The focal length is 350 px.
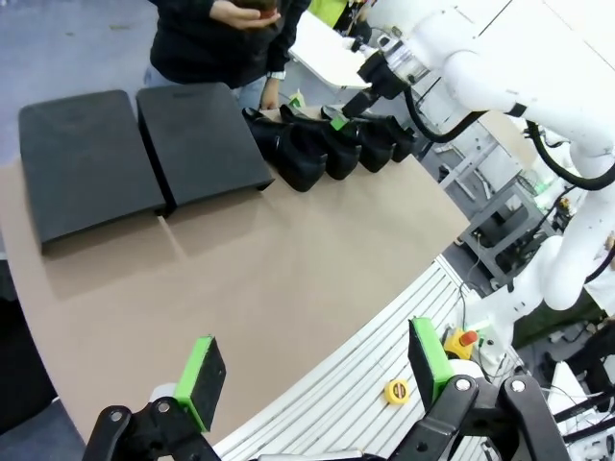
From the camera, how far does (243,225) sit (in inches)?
25.94

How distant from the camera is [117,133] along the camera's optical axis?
0.51 m

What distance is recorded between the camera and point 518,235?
2.28 m

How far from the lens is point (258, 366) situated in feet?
1.69

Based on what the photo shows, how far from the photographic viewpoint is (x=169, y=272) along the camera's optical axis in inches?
20.94

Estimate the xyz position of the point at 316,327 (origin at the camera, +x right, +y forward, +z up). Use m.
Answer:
(0.012, 0.606, -0.162)

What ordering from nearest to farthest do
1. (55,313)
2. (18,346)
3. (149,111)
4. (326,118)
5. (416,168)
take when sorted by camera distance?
1. (55,313)
2. (149,111)
3. (18,346)
4. (326,118)
5. (416,168)

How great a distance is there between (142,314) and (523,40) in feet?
12.37

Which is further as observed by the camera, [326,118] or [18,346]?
[326,118]

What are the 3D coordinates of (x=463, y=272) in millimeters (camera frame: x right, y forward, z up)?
(1165, 2464, -269)

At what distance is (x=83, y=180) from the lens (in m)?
0.45

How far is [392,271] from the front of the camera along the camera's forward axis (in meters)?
0.79

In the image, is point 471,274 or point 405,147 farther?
point 471,274

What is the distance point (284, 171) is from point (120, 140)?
14.53 inches

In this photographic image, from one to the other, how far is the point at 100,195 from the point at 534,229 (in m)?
2.54

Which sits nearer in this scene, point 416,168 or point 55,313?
point 55,313

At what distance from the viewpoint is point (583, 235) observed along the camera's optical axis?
63.1 cm

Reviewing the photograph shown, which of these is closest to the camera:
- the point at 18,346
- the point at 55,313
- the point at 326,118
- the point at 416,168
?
the point at 55,313

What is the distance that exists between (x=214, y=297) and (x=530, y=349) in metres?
2.86

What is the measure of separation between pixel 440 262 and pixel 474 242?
1665 millimetres

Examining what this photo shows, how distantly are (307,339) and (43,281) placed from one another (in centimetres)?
44.5

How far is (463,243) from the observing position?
2681mm

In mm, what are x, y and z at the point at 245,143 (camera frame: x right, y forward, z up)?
(-128, 672, 186)
